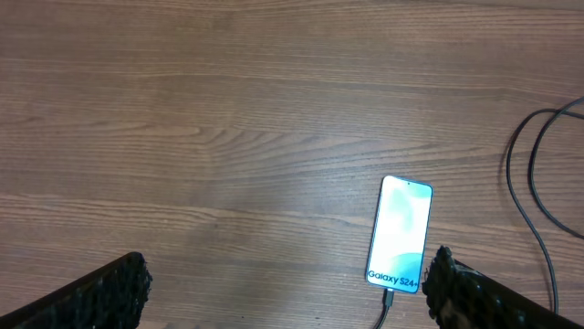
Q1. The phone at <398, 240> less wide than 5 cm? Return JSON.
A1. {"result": false}

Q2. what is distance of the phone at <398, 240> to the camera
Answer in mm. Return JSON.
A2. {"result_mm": 429}

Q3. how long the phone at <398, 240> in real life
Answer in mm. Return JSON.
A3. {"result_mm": 158}

